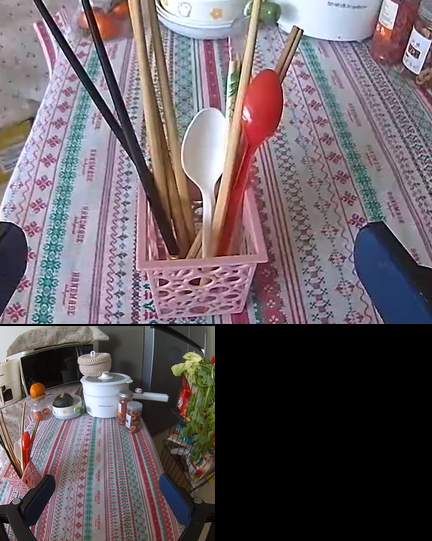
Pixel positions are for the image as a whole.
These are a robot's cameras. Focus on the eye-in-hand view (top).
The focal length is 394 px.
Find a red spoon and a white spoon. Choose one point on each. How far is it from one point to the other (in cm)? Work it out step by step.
Red spoon: pixel (260, 107), depth ~ 23.9 cm
White spoon: pixel (203, 142), depth ~ 26.2 cm
Difference across the image ~ 4.1 cm
Depth difference = 26.2 - 23.9 = 2.3 cm
Straight-line distance = sqrt(difference across the image**2 + depth difference**2) = sqrt(4.1**2 + 2.3**2) = 4.7 cm
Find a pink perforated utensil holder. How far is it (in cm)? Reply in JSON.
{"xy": [200, 276], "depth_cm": 23.6}
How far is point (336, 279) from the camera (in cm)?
30.7
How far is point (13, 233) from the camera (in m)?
0.096
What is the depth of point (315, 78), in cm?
52.6
